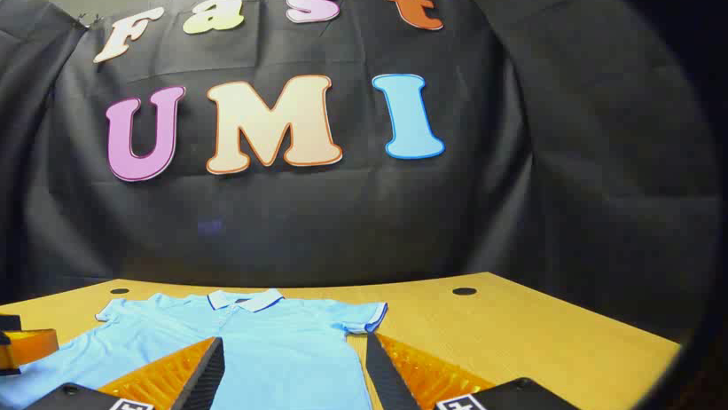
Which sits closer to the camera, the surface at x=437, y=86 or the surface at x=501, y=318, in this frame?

surface at x=501, y=318

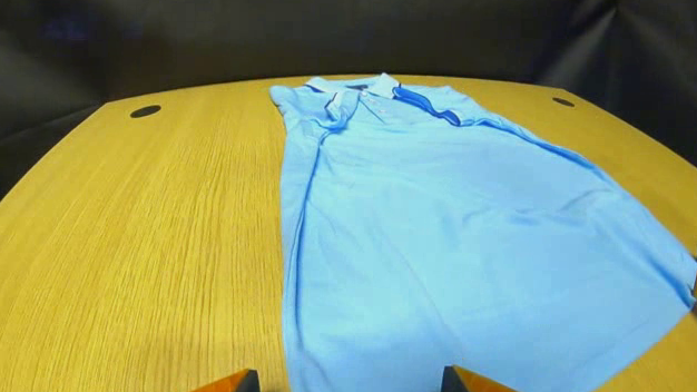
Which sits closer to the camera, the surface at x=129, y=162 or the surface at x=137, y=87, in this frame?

surface at x=129, y=162

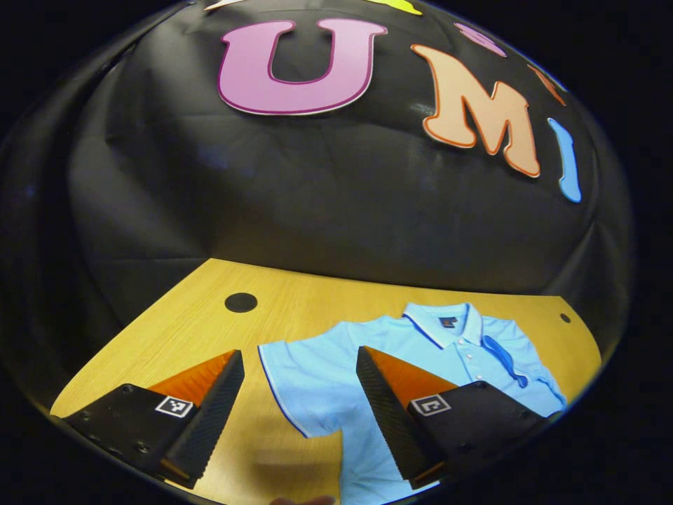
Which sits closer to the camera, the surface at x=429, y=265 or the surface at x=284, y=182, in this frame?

surface at x=284, y=182

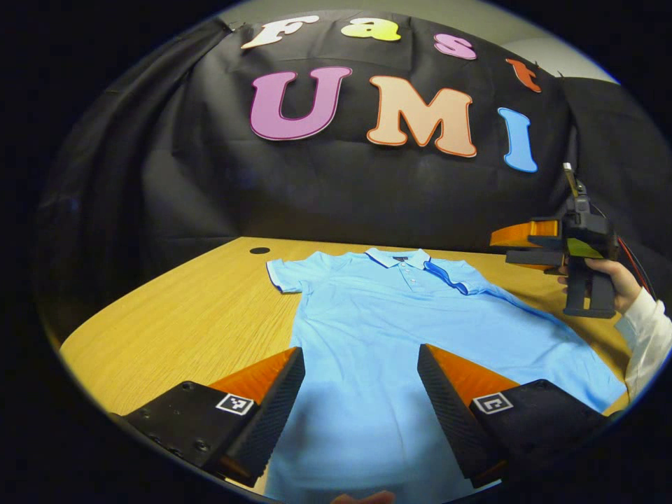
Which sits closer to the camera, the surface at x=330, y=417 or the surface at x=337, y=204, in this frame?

surface at x=330, y=417

